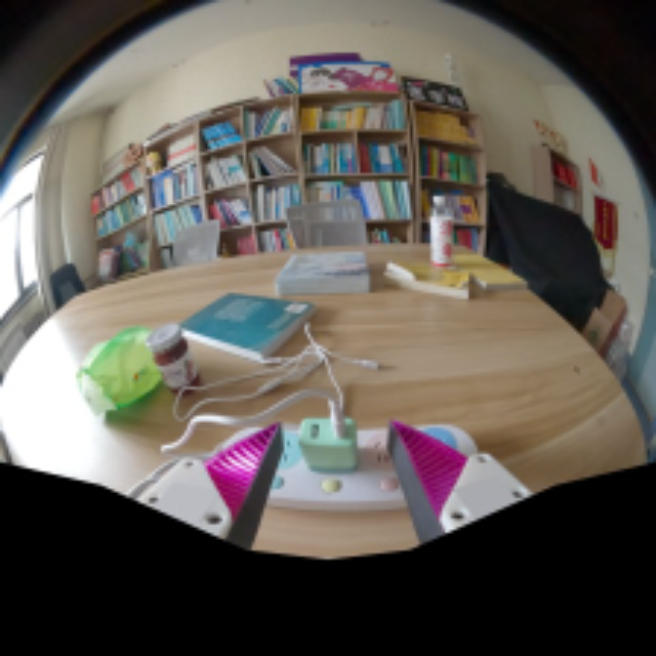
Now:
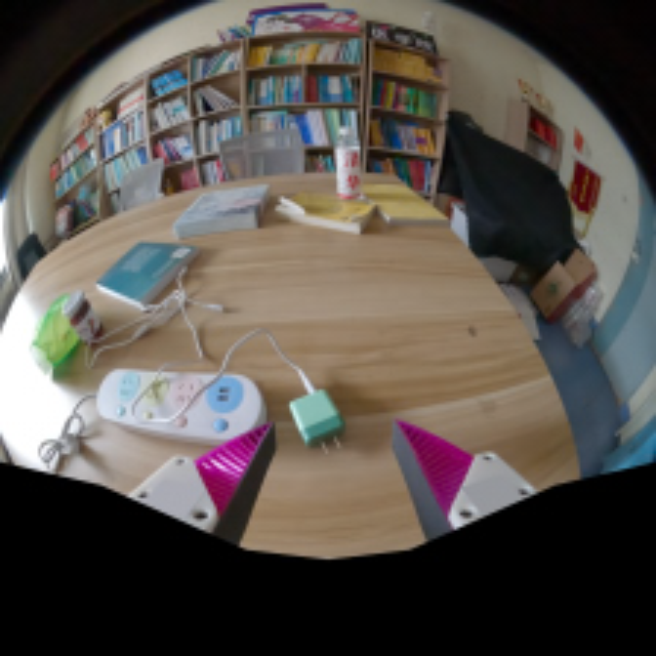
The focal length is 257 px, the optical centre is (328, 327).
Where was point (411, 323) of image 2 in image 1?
[540, 370]
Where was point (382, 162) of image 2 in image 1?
hidden
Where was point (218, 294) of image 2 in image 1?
[360, 352]
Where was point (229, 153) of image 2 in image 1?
[296, 221]
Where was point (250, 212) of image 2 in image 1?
[364, 274]
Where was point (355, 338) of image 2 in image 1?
[509, 386]
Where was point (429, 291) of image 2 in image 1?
[540, 343]
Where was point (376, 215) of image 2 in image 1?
[471, 282]
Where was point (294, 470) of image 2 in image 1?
hidden
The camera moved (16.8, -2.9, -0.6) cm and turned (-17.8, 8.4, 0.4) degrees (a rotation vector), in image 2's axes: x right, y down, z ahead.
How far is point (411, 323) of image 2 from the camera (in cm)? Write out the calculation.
In image 1: (540, 370)
Lens distortion: too large to triangulate
Depth ≈ 34.4 cm
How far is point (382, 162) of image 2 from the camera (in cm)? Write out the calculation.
In image 1: hidden, so can't triangulate
Depth ≈ 160.7 cm
